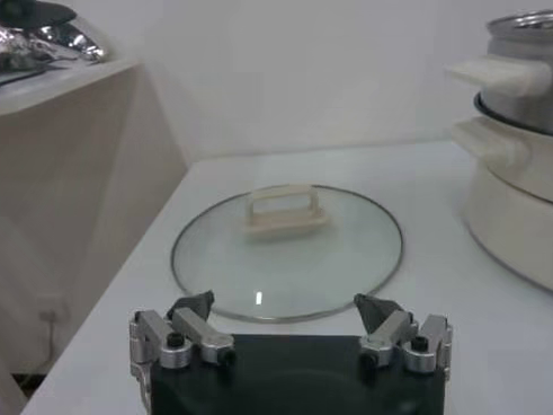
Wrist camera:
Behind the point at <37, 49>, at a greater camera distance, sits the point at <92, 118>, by 128 millimeters.
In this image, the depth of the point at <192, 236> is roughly 490 millimeters.
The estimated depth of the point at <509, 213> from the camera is 349 millimeters.
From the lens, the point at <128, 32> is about 639 millimeters away.
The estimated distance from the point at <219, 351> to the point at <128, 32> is 654 millimeters.
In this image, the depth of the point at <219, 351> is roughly 147 millimeters.
